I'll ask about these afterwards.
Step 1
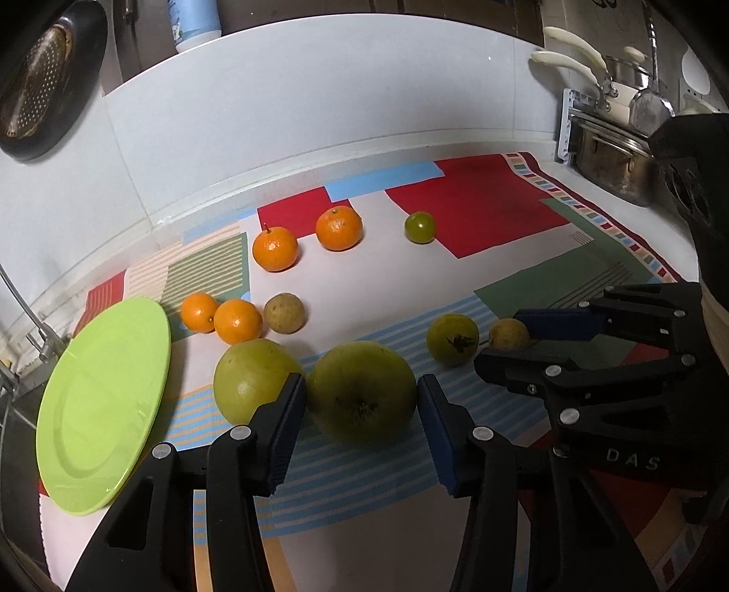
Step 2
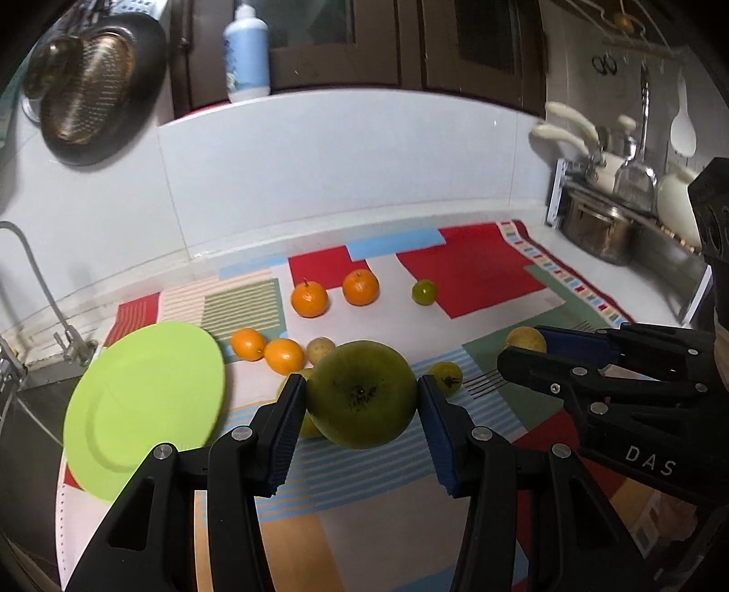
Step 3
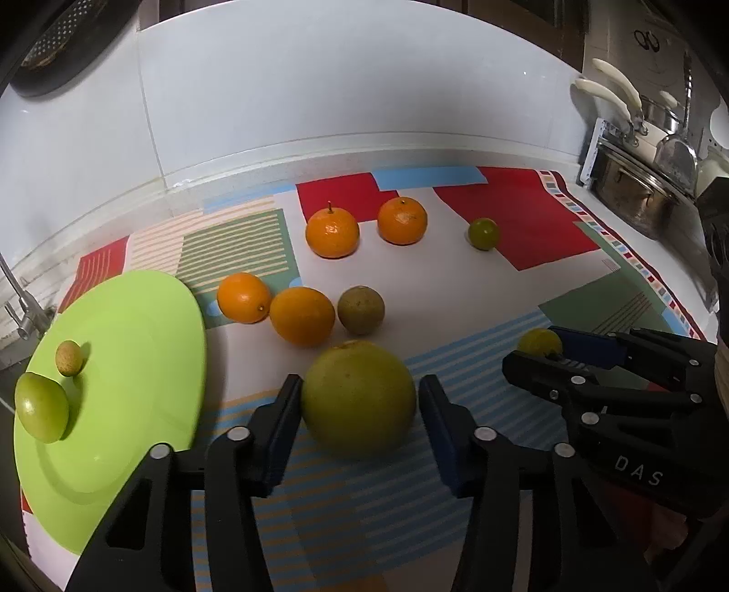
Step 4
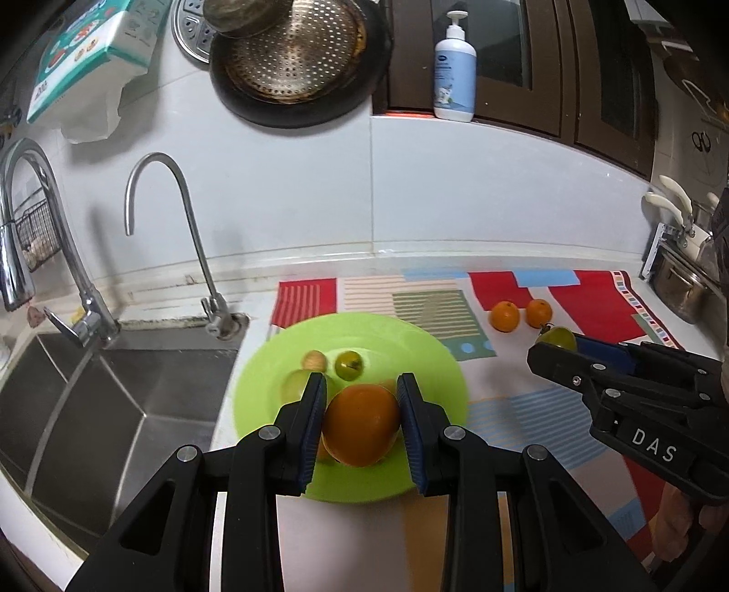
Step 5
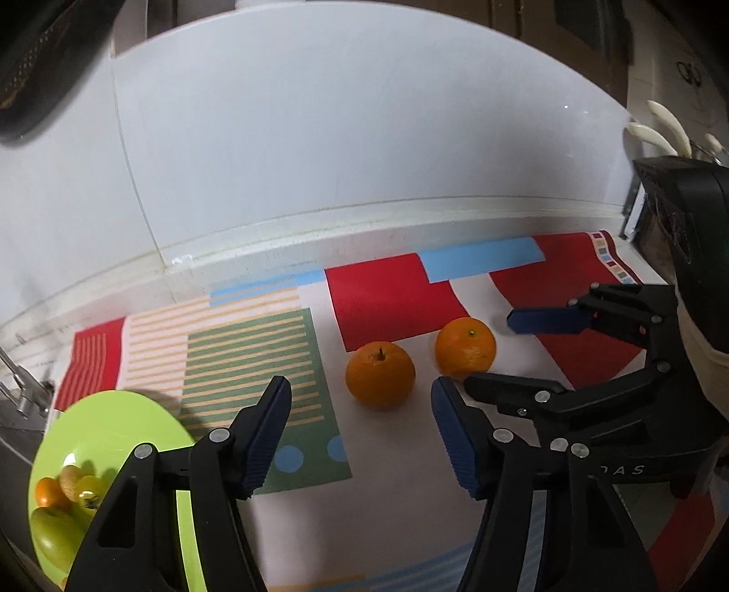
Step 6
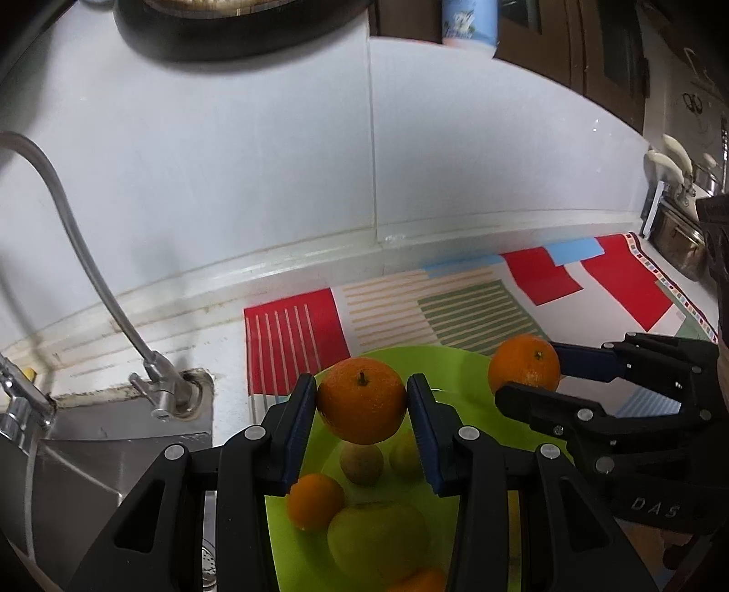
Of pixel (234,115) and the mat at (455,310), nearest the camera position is pixel (234,115).
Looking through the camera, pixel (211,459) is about 7 cm away.
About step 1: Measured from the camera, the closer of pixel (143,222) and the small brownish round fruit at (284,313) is the small brownish round fruit at (284,313).
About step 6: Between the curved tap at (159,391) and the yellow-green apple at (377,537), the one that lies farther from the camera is the curved tap.
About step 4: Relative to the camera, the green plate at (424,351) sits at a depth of 29 cm.
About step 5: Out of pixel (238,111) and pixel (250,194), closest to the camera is pixel (238,111).
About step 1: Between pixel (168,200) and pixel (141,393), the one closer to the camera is pixel (141,393).
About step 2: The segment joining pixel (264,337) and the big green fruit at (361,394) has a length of 21 cm.
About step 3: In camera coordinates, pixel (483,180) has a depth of 31 cm.
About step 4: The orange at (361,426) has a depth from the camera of 9 cm.
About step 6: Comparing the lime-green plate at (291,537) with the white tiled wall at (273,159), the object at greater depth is the white tiled wall.
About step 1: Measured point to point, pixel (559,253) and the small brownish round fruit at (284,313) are 25 cm apart.
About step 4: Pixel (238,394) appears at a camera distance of 24 cm.
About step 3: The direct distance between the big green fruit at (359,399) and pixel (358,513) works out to 6 cm.
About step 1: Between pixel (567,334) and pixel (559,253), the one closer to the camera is pixel (567,334).
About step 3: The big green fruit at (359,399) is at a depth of 9 cm.
